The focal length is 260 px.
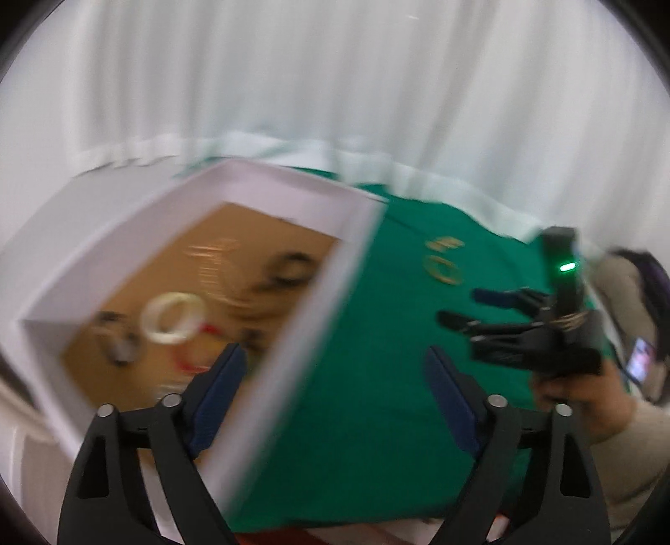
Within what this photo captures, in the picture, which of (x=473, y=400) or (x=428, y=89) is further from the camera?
(x=428, y=89)

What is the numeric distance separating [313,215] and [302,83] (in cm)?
36.9

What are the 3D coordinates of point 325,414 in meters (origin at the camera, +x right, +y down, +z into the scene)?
(-0.007, 0.141, 0.238)

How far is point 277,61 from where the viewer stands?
46.2 centimetres

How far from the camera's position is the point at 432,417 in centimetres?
24.5

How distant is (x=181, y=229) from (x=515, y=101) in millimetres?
822

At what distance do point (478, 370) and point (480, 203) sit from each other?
0.52 metres

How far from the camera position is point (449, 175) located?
23.73 inches

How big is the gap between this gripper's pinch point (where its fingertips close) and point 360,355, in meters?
0.18

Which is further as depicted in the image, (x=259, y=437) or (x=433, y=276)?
(x=433, y=276)

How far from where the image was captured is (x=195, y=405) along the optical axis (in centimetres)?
6.7

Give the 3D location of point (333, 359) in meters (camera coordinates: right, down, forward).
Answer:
(0.001, 0.095, 0.288)

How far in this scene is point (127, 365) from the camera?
218 mm

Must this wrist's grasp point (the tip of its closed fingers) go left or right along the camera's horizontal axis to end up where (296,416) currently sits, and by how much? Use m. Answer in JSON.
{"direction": "left", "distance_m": 0.035}

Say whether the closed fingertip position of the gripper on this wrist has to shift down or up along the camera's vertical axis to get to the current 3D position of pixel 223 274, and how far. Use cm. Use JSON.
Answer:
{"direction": "up", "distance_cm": 3.8}

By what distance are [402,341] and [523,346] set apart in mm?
203

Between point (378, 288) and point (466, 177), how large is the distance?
478mm

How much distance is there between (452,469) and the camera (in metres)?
0.20

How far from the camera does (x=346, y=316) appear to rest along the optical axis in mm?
336

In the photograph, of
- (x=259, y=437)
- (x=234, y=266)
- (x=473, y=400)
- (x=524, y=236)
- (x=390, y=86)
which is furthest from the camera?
(x=524, y=236)

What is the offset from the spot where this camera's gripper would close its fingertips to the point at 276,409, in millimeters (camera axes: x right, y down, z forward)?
(-37, 53, 21)

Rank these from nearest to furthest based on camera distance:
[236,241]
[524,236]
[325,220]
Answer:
1. [236,241]
2. [325,220]
3. [524,236]

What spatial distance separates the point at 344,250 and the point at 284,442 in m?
0.21

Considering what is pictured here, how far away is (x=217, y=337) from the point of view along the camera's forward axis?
27.6 cm

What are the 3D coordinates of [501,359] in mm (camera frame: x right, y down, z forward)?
(111, 54, 136)

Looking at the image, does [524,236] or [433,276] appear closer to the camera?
[433,276]

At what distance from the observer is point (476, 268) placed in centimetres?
47.1
